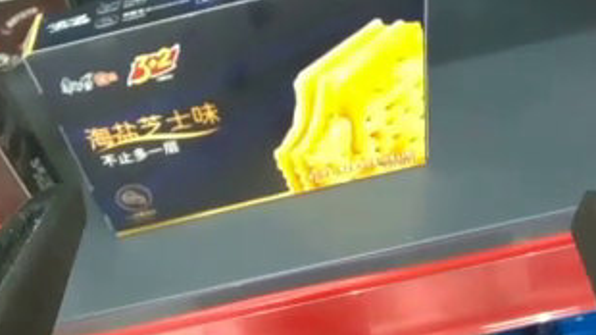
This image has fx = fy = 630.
<question>depth of point (414, 195)
(Unit: meters) Just the number.</question>
<answer>0.307</answer>
<question>Point (527, 251) or point (437, 153): which one is farther away from the camera?</question>
<answer>point (437, 153)</answer>
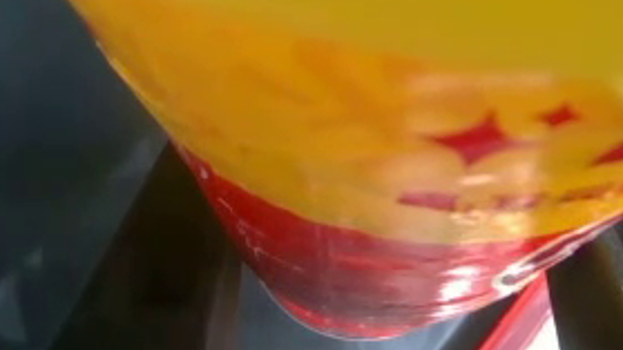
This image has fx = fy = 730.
<question>depth of point (110, 219)
(Unit: meters) Just the number.</question>
<answer>0.280</answer>
